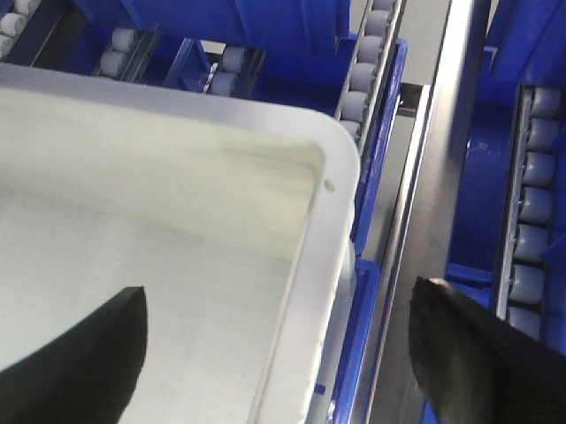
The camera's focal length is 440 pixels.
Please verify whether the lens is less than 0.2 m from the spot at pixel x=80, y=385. yes
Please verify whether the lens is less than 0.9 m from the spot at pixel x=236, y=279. yes
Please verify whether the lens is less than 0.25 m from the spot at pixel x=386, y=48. no
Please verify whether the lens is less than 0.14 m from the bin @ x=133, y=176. no
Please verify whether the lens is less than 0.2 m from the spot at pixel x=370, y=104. no
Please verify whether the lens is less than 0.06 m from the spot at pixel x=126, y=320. no
